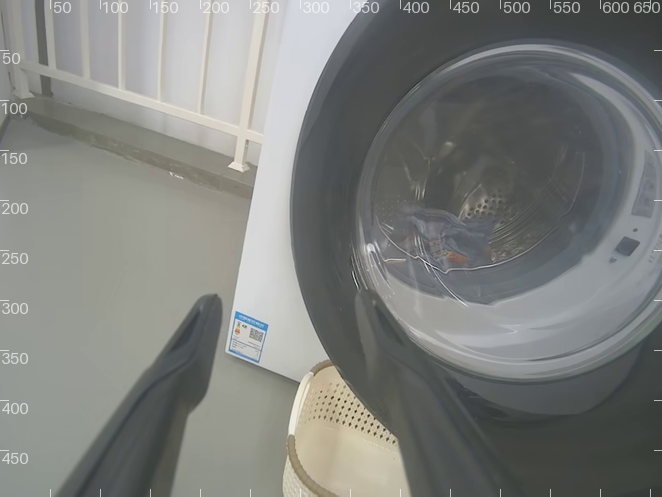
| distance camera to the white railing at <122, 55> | 1098 mm |
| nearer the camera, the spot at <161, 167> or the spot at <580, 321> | The spot at <580, 321> |
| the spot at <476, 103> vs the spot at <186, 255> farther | The spot at <186, 255> |
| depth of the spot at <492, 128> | 421 mm |
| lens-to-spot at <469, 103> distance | 404 mm |
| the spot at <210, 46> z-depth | 1052 mm |
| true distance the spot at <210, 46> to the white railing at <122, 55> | 347 mm |
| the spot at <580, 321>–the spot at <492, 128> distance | 283 mm |
